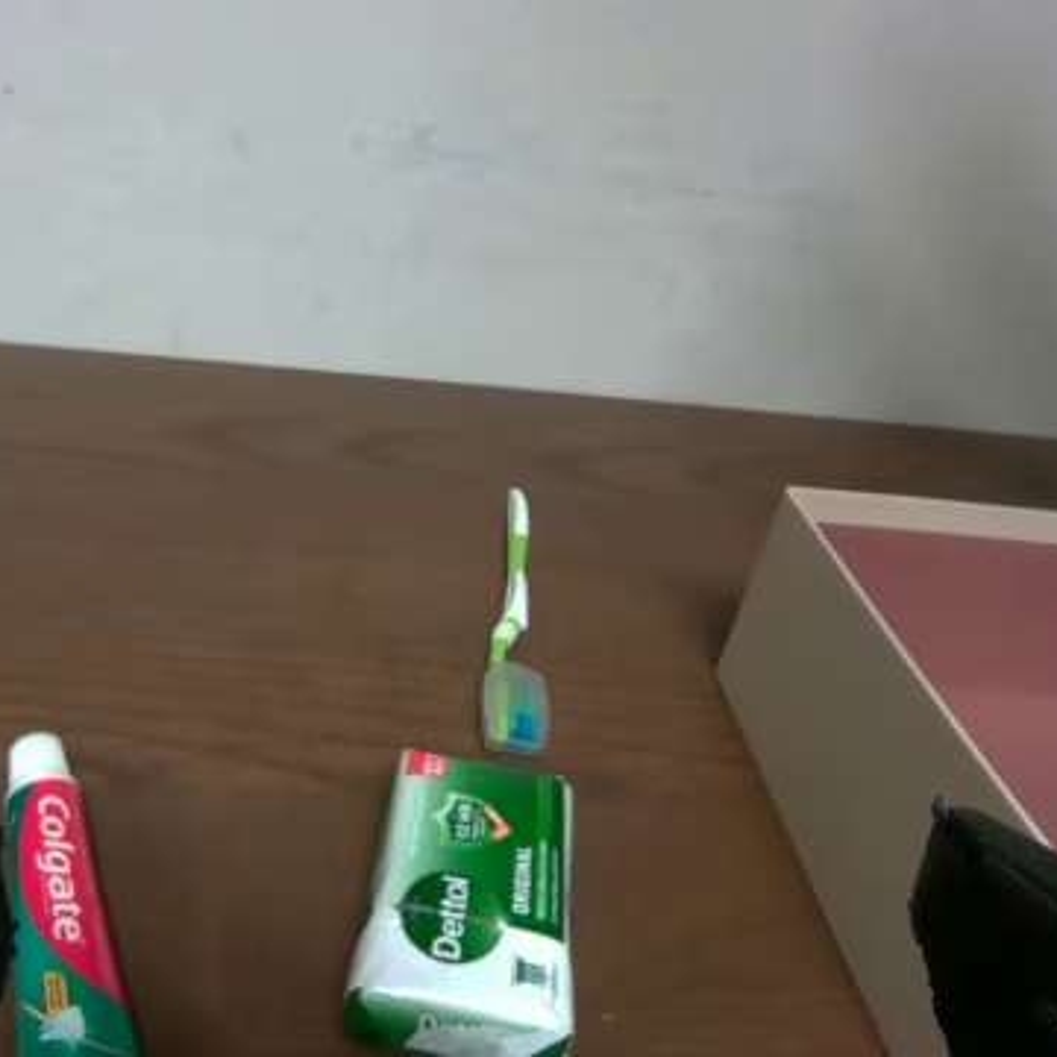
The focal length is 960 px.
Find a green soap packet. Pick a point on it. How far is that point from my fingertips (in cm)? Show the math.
Where the fingertips would meet: at (437, 867), depth ~ 9.5 cm
Green soap packet: at (459, 985), depth ~ 23.7 cm
Forward = object depth - fingertip depth = 23.7 - 9.5 = 14.2 cm
Right of the fingertips ~ 0.4 cm
Down from the fingertips ~ 8.0 cm
Distance = sqrt(forward**2 + right**2 + down**2) = sqrt(14.2**2 + 0.4**2 + 8.0**2) = 16.3 cm
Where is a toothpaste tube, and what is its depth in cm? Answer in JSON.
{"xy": [68, 973], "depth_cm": 23.6}
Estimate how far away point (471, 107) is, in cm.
53.7
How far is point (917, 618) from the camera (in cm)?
39.4
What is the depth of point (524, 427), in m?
0.589
